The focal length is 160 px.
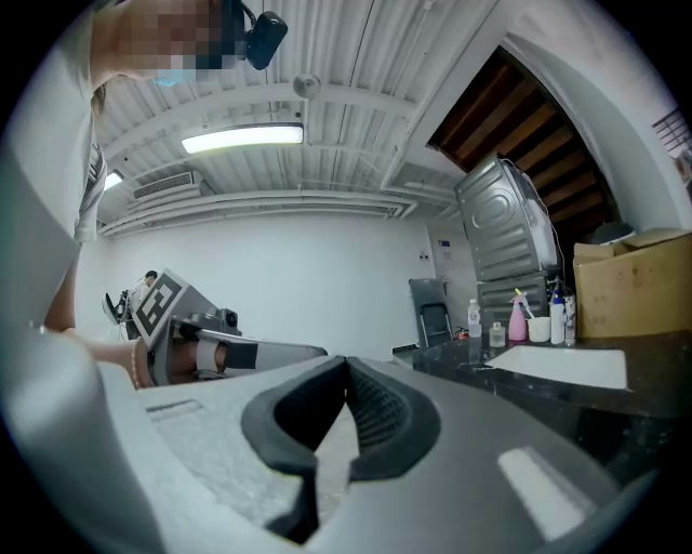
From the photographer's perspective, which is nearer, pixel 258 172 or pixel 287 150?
pixel 287 150

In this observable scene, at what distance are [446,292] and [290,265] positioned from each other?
8.627 feet

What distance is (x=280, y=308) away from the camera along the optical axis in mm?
2072

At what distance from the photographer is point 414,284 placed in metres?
2.396

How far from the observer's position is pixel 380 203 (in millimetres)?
2376

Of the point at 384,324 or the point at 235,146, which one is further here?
the point at 384,324

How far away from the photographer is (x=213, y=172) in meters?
1.644

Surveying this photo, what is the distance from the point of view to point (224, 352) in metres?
0.103

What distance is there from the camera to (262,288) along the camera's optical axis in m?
2.077

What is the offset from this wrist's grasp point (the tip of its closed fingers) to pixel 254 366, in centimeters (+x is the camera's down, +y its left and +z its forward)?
(1.4, 6.2, -0.5)

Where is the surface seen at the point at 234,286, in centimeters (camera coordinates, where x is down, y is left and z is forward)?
(15.5, 157.6, 200.1)

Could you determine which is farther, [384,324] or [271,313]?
[384,324]

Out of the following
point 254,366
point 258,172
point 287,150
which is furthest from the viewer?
point 258,172

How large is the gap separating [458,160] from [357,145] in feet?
4.004

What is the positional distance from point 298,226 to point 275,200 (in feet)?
1.694

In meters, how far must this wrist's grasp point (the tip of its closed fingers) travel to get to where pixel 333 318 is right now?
2.152

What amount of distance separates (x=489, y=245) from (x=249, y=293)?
103.38 inches

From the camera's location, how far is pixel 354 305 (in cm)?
227.1

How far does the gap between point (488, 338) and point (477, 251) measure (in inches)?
26.81

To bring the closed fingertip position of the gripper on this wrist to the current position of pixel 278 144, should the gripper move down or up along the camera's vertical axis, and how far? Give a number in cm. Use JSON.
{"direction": "up", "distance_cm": 129.6}

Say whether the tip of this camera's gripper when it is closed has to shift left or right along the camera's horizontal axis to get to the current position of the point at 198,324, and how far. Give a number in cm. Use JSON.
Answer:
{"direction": "left", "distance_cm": 12.2}

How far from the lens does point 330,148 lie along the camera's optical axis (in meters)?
1.510

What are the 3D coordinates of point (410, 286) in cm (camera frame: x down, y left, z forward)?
(16.9, -94.8, 237.5)

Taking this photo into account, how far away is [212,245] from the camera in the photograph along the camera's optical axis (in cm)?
204.3

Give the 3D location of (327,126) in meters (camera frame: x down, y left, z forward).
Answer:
(-1.594, 0.220, 1.382)

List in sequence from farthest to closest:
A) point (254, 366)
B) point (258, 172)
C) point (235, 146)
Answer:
point (258, 172), point (235, 146), point (254, 366)

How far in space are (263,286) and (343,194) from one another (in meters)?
1.671
